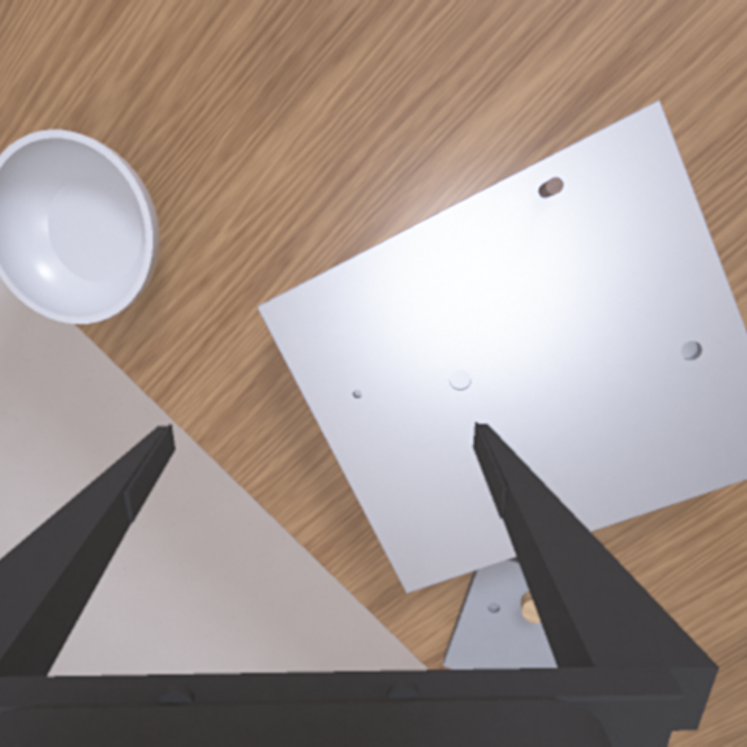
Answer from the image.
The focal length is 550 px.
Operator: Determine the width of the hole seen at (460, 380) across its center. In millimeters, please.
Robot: Roughly 10 mm
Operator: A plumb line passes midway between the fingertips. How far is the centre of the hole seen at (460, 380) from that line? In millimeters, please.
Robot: Roughly 43 mm
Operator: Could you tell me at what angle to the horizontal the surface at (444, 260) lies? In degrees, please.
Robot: Roughly 0 deg
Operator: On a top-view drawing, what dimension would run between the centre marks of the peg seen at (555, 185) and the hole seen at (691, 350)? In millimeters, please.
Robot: Roughly 93 mm
